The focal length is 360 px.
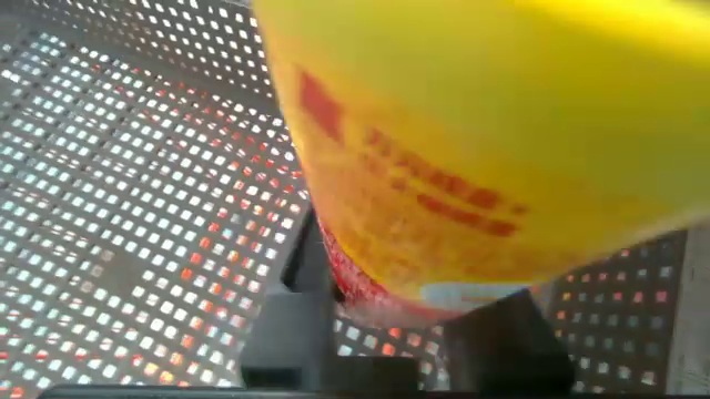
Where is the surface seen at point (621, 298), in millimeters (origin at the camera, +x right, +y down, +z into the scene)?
(127, 45, 172)

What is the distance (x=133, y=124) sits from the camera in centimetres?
25.7

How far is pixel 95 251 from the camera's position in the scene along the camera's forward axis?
0.234 m

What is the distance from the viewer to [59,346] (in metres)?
0.221

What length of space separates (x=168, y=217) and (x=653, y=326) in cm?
26.5

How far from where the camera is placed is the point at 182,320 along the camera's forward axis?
21.9cm

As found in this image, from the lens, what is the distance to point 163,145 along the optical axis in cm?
25.1

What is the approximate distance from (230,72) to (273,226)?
0.353ft

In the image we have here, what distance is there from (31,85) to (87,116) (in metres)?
0.057

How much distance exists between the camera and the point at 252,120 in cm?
24.9

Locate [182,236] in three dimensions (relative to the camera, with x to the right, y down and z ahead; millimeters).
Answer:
(-111, 21, 234)

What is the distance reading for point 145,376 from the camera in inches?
8.42

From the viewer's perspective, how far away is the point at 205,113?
253mm

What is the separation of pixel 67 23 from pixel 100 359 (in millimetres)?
249

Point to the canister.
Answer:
(445, 166)
